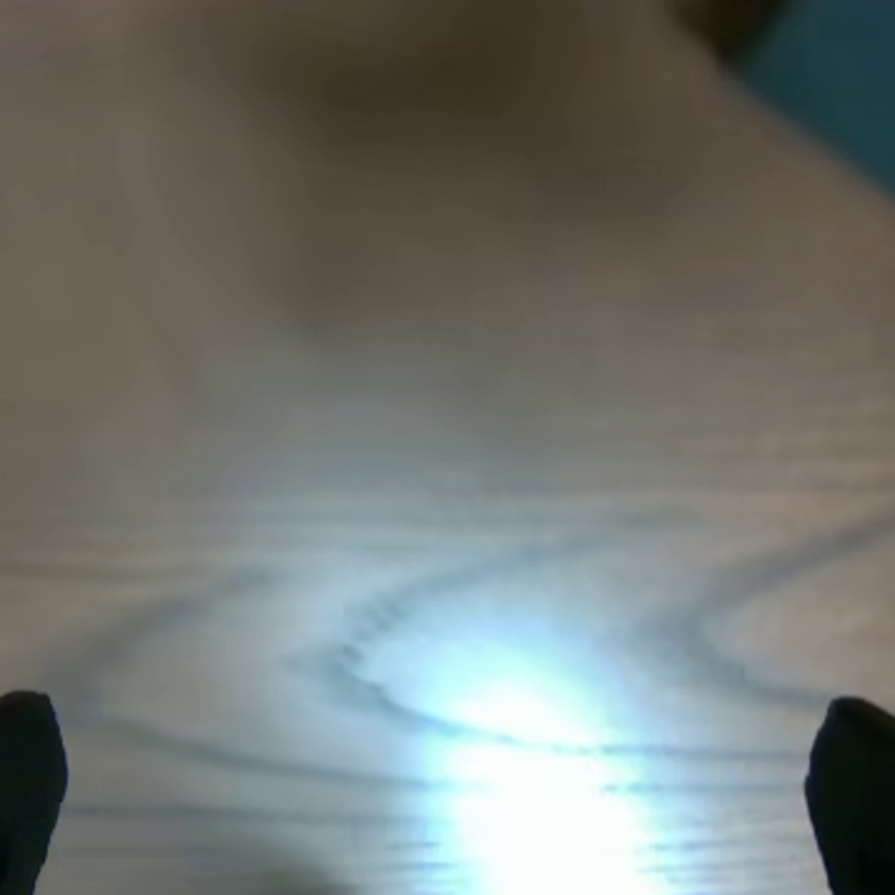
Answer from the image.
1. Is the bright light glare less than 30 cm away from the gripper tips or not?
yes
